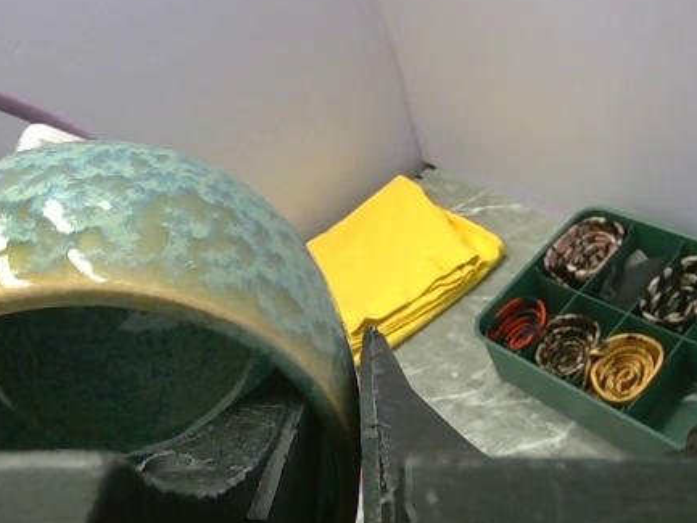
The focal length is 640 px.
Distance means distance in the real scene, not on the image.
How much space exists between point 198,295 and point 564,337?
62.8 cm

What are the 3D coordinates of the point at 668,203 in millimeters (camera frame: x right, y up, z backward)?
(368, 66, -712)

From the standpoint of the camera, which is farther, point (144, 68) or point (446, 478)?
point (144, 68)

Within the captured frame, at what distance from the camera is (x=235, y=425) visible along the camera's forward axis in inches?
3.52

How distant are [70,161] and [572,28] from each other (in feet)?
2.22

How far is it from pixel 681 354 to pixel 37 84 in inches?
29.60

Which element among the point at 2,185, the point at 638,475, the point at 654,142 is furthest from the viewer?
the point at 654,142

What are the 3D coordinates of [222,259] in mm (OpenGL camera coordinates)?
(-20, 0, -101)

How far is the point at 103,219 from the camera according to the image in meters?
0.10

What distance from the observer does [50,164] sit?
10.6 centimetres

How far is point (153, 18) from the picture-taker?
2.520 feet

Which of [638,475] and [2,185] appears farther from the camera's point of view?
[2,185]

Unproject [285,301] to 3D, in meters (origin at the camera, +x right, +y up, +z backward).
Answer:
(-0.010, -0.007, -0.106)

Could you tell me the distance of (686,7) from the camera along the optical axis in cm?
55.5

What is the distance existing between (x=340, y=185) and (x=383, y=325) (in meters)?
0.31

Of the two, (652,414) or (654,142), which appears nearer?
(652,414)

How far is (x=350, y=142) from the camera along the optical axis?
1.01m

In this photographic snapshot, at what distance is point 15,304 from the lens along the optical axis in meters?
0.09

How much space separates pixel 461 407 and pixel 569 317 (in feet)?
0.53

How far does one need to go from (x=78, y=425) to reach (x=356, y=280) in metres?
0.74

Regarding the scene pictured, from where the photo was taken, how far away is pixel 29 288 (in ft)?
0.28

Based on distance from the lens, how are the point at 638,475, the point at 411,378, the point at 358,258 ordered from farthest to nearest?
the point at 358,258 > the point at 411,378 > the point at 638,475

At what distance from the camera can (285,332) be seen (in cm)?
10.2
